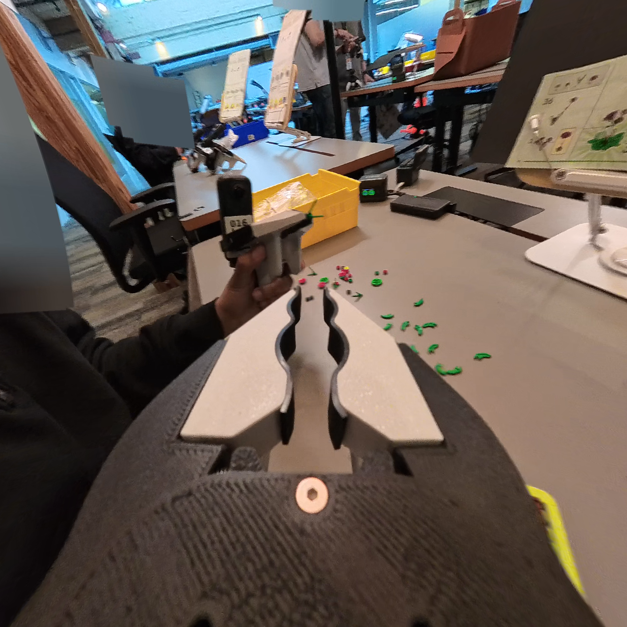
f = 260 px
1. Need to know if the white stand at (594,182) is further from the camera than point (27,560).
Yep
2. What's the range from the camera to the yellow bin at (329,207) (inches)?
22.9 inches
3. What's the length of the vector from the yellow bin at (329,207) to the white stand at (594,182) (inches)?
16.1 inches
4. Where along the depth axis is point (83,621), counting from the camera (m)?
0.037 metres
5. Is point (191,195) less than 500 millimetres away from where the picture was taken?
Nope
